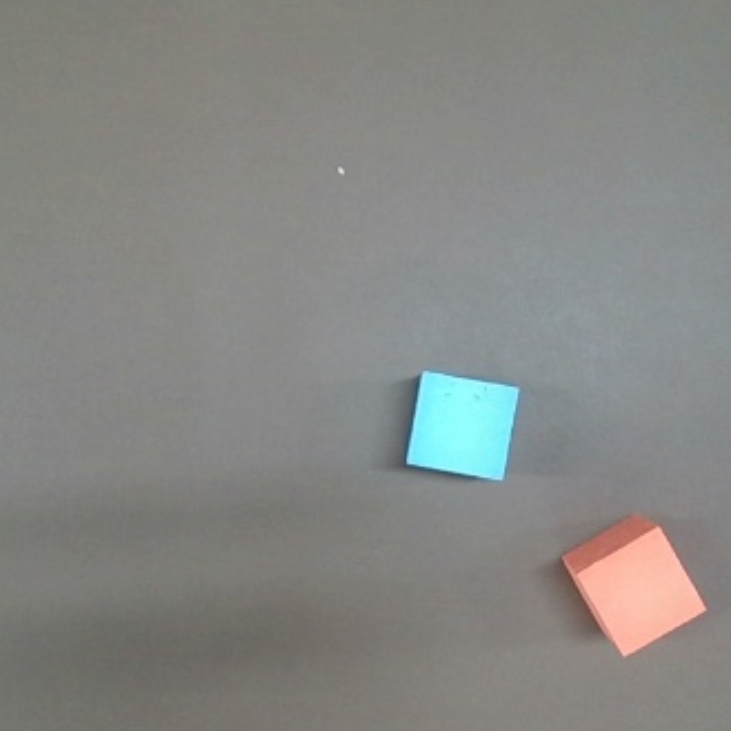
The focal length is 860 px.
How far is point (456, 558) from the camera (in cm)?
59.9
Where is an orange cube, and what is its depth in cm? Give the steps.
Pixel: (627, 574)
Edge pixels: (605, 533), (663, 635)
Apparent span = √((663 - 605)² + (635 - 533)²) = 117 px
Actual span ≈ 7.4 cm
Distance from the camera = focal length · actual span / apparent span = 860 · 7.4 / 117 = 54.4 cm
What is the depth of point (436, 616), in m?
0.601
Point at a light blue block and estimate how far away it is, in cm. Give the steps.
Pixel: (465, 418)
Edge pixels: (413, 417), (510, 434)
Apparent span = √((510 - 413)² + (434 - 417)²) = 98 px
Actual span ≈ 6.1 cm
Distance from the camera = focal length · actual span / apparent span = 860 · 6.1 / 98 = 53.5 cm
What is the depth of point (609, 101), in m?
0.576
